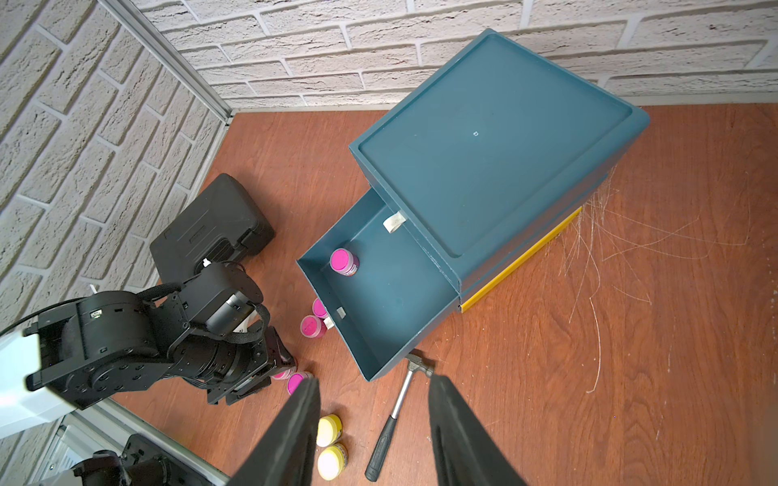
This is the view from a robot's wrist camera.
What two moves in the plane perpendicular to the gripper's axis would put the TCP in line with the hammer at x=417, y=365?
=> The gripper should go 5.9 centimetres right and 24.5 centimetres down.
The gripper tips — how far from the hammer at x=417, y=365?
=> Something like 33.3 centimetres.
